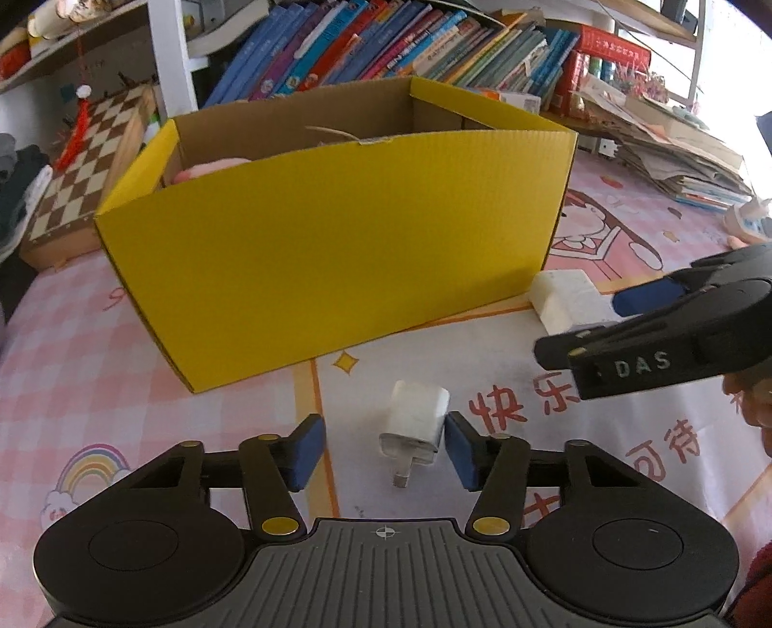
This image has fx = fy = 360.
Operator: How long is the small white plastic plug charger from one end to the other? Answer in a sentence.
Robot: In the real world, the longest dimension of the small white plastic plug charger is about 47 mm.
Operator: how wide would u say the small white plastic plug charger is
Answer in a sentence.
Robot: The real width of the small white plastic plug charger is roughly 24 mm.
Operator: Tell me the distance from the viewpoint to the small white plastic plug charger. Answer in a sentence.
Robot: The small white plastic plug charger sits 144 mm from the camera.
